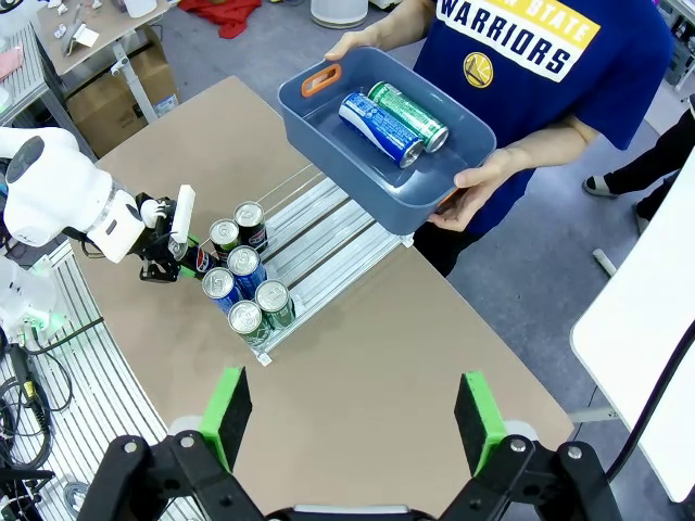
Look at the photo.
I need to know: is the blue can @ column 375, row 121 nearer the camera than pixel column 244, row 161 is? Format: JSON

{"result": true}

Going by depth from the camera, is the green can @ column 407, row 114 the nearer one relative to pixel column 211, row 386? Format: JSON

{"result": true}

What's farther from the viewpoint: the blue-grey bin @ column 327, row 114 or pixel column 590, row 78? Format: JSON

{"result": "blue-grey bin @ column 327, row 114"}

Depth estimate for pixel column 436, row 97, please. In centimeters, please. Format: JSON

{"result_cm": 53.4}

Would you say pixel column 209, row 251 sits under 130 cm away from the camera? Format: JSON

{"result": true}

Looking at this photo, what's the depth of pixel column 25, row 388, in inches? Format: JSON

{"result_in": 27.9}

